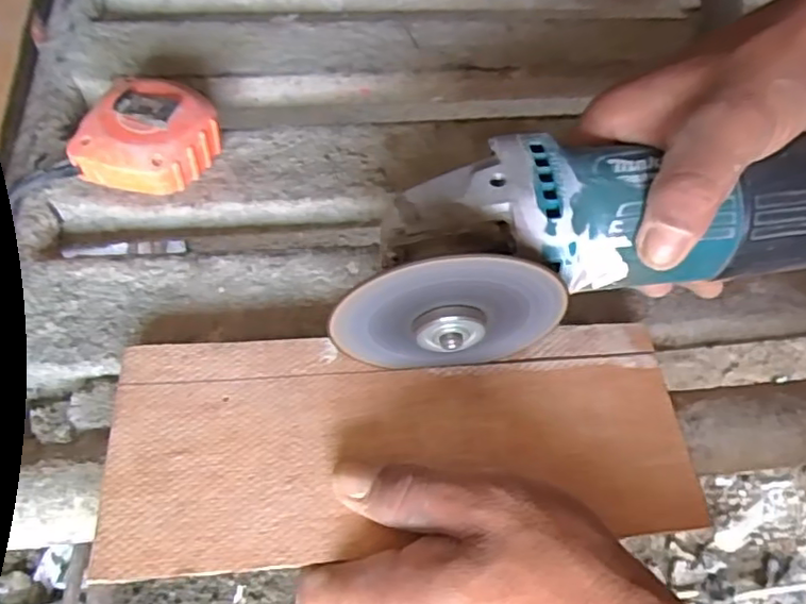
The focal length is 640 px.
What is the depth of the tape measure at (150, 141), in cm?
35.6
